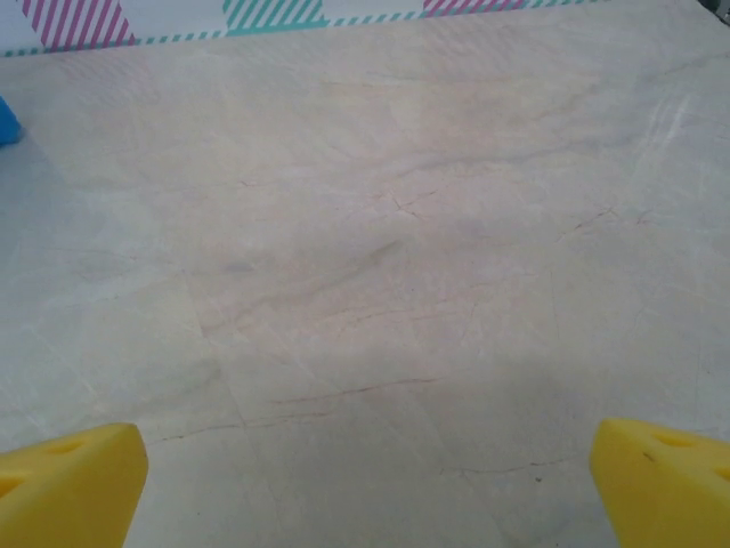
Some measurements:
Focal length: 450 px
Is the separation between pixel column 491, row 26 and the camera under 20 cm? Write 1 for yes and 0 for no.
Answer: 0
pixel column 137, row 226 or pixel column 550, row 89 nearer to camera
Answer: Pixel column 137, row 226
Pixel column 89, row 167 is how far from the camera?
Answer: 26.7 cm
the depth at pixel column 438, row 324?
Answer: 17.9 cm
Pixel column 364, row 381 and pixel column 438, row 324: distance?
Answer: 3.8 cm
